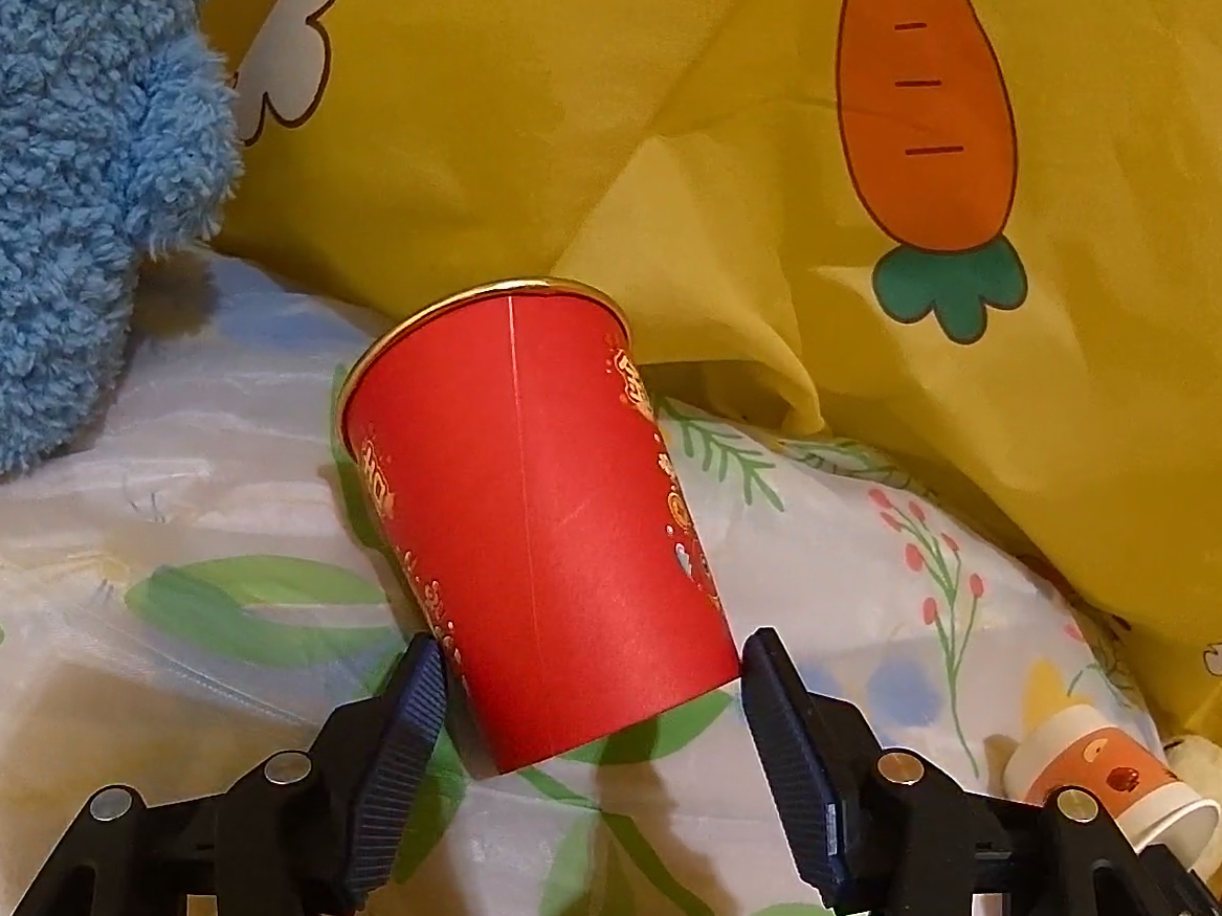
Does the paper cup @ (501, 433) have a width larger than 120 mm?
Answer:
No.
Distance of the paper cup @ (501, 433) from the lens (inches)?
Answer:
4.2 in.
